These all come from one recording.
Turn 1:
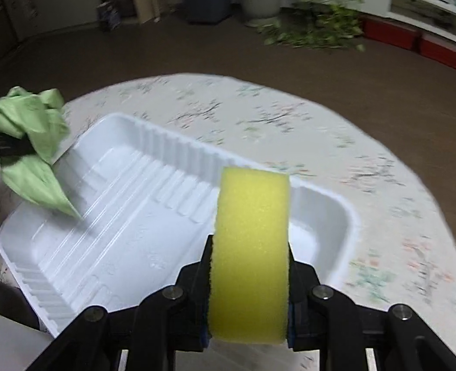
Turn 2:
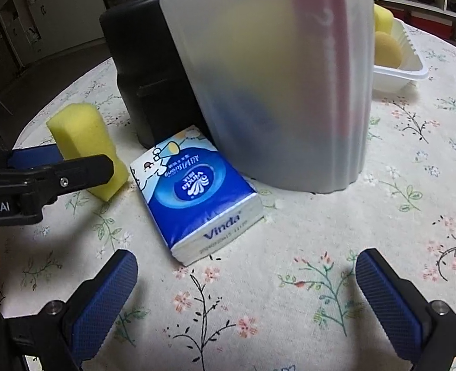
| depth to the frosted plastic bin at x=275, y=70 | 11 cm |
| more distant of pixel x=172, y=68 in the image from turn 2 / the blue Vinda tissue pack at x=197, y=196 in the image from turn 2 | pixel x=172, y=68 in the image from turn 2 |
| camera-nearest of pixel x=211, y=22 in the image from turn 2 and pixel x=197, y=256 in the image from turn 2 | pixel x=211, y=22 in the image from turn 2 |
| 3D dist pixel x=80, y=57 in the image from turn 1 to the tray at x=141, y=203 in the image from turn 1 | 211 cm |
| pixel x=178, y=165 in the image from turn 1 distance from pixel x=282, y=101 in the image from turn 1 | 14 cm |
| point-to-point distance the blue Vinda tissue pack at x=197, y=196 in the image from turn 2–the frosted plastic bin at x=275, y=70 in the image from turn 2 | 7 cm |
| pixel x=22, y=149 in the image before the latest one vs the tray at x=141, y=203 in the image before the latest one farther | the tray at x=141, y=203 in the image before the latest one |
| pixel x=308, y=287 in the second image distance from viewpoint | 12 cm |
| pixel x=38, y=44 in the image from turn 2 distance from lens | 273 cm |
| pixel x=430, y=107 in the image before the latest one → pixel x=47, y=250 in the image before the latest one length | 136 cm |
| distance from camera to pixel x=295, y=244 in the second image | 14 cm |
